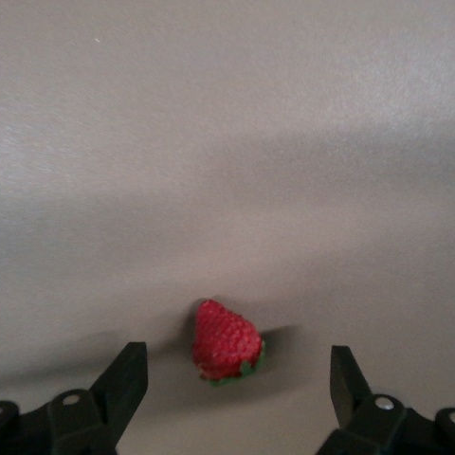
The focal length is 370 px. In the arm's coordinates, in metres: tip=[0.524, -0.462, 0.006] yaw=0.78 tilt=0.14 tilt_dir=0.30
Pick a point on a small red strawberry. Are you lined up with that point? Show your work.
Small red strawberry: pixel (227, 345)
Where the gripper would land: (238, 370)
Gap right in the image ≈ -0.005 m
Gap up in the image ≈ 0.019 m
Image right, in the arm's axes = (cos(yaw), sin(yaw)) = (cos(0.78), sin(0.78)) = (0.711, 0.703)
Image up, in the arm's axes = (-sin(yaw), cos(yaw)) = (-0.703, 0.711)
Move = gap right * image right + gap up * image up = -0.005 * (0.711, 0.703) + 0.019 * (-0.703, 0.711) = (-0.017, 0.010) m
Target = tip + move = (0.524, -0.462) + (-0.017, 0.010) = (0.507, -0.452) m
Length of the move = sqrt((-0.017)^2 + 0.010^2) = 0.01972 m
Lined up (within 0.02 m)? 0.01972 < 0.02, so yes
